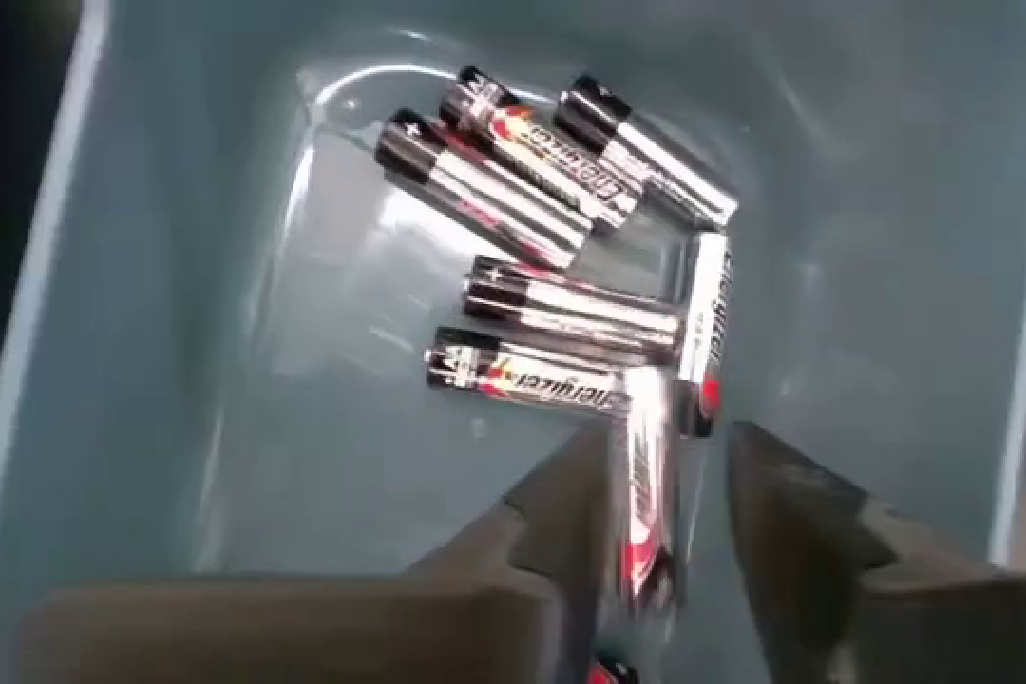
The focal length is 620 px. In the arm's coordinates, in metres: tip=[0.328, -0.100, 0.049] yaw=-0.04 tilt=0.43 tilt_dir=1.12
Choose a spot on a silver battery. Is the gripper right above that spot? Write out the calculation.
Silver battery: at (643, 474)
Spot straight below the gripper: (619, 430)
Offset right in the image ≈ 0.005 m
Offset up in the image ≈ -0.010 m
Image right, in the arm's axes = (cos(yaw), sin(yaw)) = (cos(-0.04), sin(-0.04)) = (0.999, -0.040)
Image up, in the arm's axes = (-sin(yaw), cos(yaw)) = (0.040, 0.999)
Move = offset right × image right + offset up × image up = 0.005 × (0.999, -0.040) + (-0.010) × (0.040, 0.999) = (0.005, -0.010) m
Goal = tip + move = (0.328, -0.100) + (0.005, -0.010) = (0.333, -0.110) m
Length of the move = √(0.005² + (-0.010)²) = 0.011 m
Lined up (within 0.02 m)? 0.011 < 0.02, so yes
